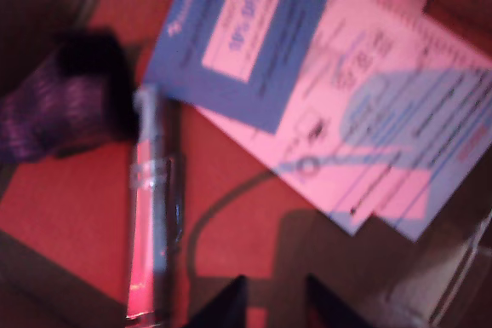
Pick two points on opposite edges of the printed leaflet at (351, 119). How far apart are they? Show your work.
Actual size: about 9.2 cm
Opposite edges: (297, 190), (429, 19)
Size in pixels = sqrt((429 - 297)^2 + (190 - 19)^2) = 216 px
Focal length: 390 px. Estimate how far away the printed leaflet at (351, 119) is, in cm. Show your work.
Depth = focal length * actual size / size in pixels = 390 * 9.2 / 216 = 16.6 cm
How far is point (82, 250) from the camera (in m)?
0.18
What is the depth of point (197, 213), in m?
0.17
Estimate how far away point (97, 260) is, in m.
0.18
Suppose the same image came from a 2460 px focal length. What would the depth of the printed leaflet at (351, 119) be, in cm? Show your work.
Depth = focal length * actual size / size in pixels = 2460 * 9.2 / 216 = 104.8 cm
